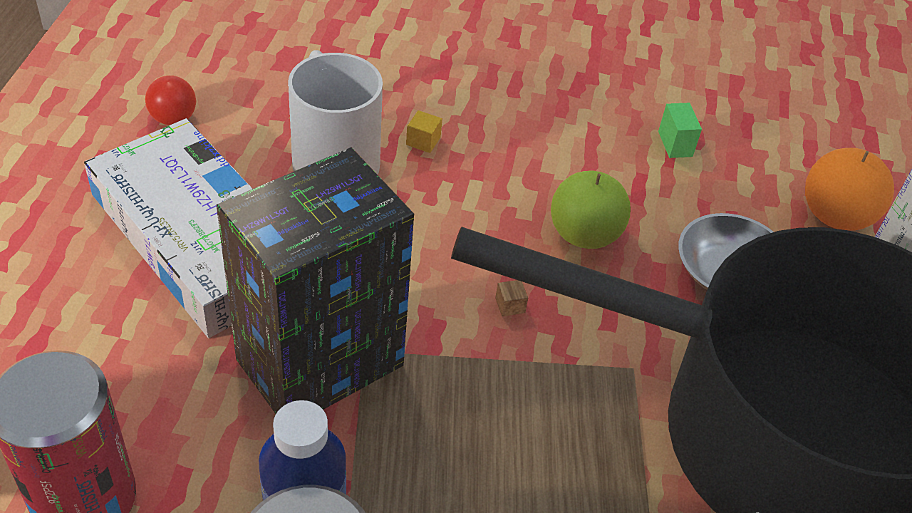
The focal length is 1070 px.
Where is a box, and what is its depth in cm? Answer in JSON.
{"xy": [318, 280], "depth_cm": 64.6}
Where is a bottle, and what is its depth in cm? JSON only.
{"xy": [301, 451], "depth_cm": 59.0}
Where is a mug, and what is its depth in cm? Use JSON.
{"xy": [335, 92], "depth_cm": 90.4}
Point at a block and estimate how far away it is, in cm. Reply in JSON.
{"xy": [511, 298], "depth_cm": 81.1}
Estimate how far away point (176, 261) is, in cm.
78.4
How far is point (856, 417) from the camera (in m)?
0.781
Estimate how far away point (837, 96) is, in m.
1.037
